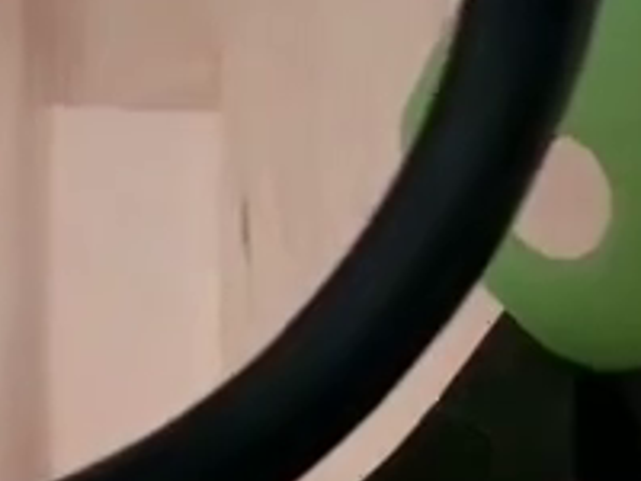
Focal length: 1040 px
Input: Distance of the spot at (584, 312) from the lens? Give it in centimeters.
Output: 9.1 cm.
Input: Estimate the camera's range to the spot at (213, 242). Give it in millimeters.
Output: 191 mm.
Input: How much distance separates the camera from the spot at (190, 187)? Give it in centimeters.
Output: 19.2 cm.
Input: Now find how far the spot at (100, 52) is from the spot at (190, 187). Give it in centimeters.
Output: 3.2 cm.
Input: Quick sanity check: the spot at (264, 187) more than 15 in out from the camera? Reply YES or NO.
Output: NO.
